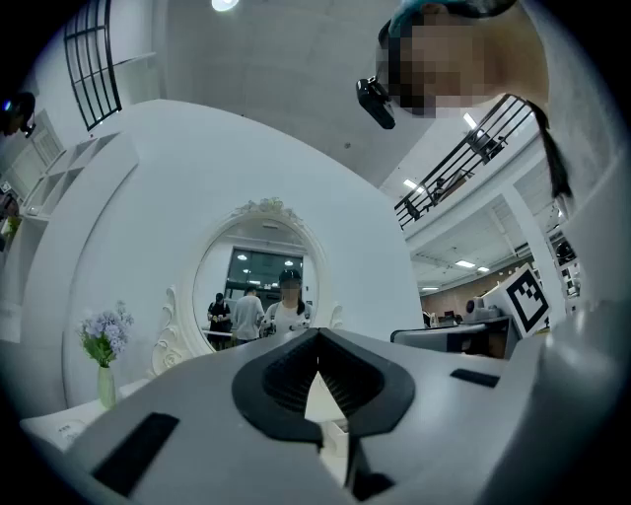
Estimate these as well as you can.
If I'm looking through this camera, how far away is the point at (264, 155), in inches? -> 32.5 inches.
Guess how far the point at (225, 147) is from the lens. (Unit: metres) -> 0.751 metres.
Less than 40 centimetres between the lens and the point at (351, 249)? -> No.
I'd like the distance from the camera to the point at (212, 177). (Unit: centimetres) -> 62.6 centimetres.
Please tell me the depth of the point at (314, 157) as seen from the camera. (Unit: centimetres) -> 100.2 centimetres.
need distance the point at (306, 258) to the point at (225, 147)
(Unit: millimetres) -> 898 millimetres.
